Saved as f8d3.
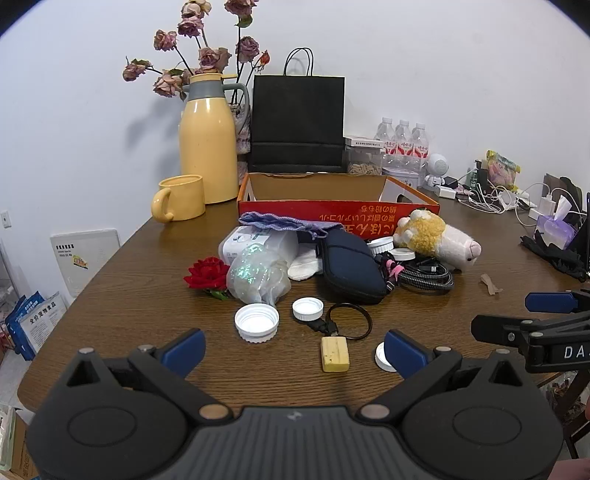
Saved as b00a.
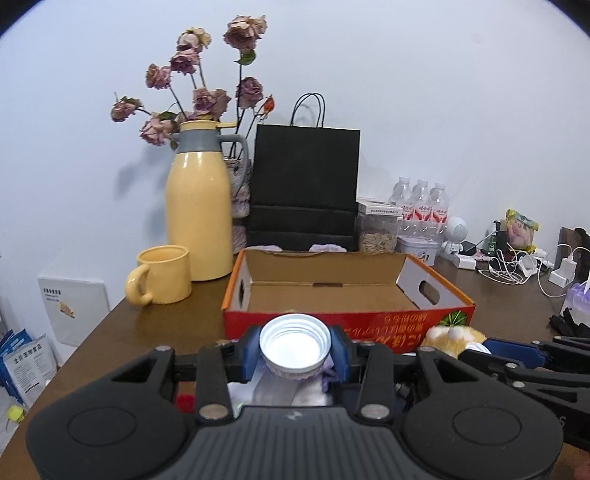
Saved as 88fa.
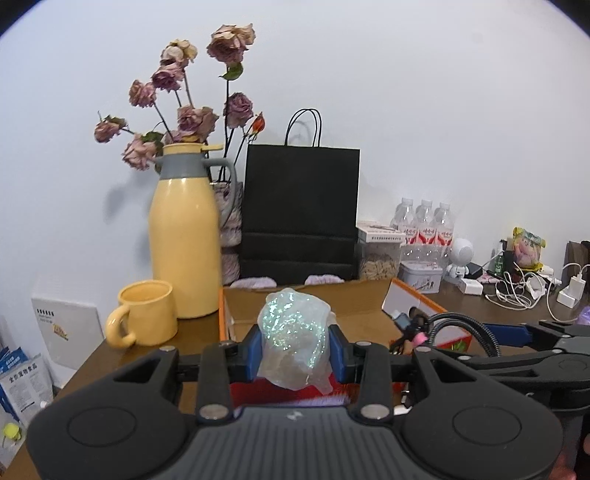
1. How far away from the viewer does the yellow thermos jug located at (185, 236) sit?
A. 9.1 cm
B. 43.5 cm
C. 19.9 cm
B.
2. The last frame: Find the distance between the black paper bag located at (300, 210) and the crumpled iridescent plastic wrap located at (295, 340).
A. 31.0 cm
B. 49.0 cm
B.
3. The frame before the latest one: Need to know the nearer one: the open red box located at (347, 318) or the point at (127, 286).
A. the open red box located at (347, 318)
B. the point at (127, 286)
A.
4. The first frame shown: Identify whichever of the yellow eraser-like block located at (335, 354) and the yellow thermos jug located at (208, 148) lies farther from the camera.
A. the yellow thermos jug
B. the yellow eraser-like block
A.
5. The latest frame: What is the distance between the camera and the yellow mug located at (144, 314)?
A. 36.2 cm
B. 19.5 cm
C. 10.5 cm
A.
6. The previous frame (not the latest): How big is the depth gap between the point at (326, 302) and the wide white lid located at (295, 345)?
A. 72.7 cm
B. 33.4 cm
B.
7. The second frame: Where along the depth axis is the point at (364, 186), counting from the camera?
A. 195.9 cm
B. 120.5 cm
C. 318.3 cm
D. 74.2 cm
D.
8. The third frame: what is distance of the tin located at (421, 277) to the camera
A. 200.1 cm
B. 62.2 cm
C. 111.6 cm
B.
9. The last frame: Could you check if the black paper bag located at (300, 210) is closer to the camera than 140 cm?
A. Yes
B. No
A.
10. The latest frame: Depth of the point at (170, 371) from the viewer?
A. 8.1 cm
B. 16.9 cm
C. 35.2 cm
A.
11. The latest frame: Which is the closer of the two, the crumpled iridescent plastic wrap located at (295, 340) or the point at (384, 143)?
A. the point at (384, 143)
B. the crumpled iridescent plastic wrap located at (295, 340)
B.
